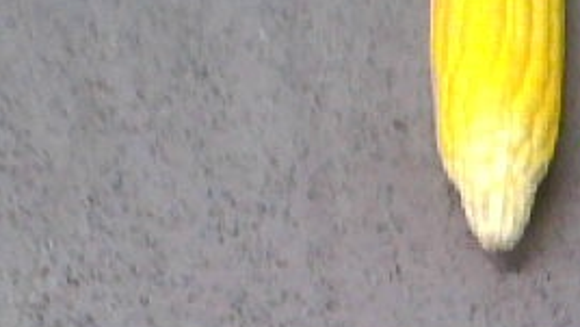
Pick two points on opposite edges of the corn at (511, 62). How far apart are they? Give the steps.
Real span ≈ 4.7 cm
Opposite edges: (431, 62), (563, 62)
Span in the image = 563 - 431 = 132 px
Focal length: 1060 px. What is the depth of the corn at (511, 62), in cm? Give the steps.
Distance from the camera = focal length × real span / span in the image = 1060 × 4.7 / 132 = 37.7 cm
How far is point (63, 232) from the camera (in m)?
0.378
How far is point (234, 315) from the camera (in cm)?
35.1
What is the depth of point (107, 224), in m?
0.379
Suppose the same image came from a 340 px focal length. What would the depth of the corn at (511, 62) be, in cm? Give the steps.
Distance from the camera = focal length × real span / span in the image = 340 × 4.7 / 132 = 12.1 cm
